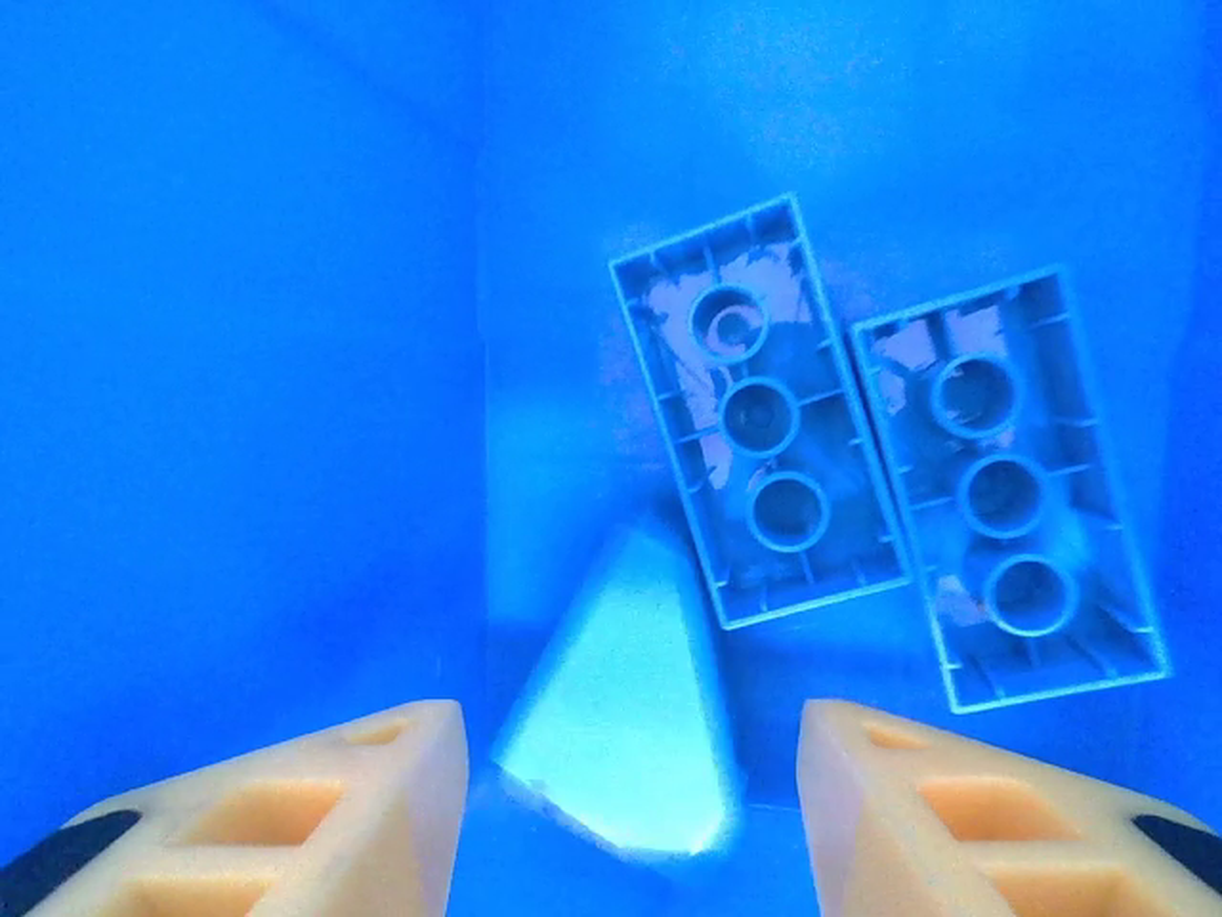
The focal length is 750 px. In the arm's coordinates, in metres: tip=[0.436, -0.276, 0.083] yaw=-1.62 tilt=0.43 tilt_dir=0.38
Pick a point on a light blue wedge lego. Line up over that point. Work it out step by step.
Light blue wedge lego: at (621, 717)
Where the gripper would land: (661, 673)
Gap right in the image: about -0.007 m
Gap up in the image: about -0.007 m
Image right, in the arm's axes = (cos(yaw), sin(yaw)) = (cos(-1.62), sin(-1.62)) = (-0.049, -0.999)
Image up, in the arm's axes = (-sin(yaw), cos(yaw)) = (0.999, -0.049)
Move = gap right * image right + gap up * image up = -0.007 * (-0.049, -0.999) + (-0.007) * (0.999, -0.049) = (-0.007, 0.007) m
Goal = tip + move = (0.436, -0.276) + (-0.007, 0.007) = (0.429, -0.269) m
Distance to move = sqrt((-0.007)^2 + 0.007^2) = 0.010 m
Already lined up (within 0.02 m)? 0.010 < 0.02, so yes
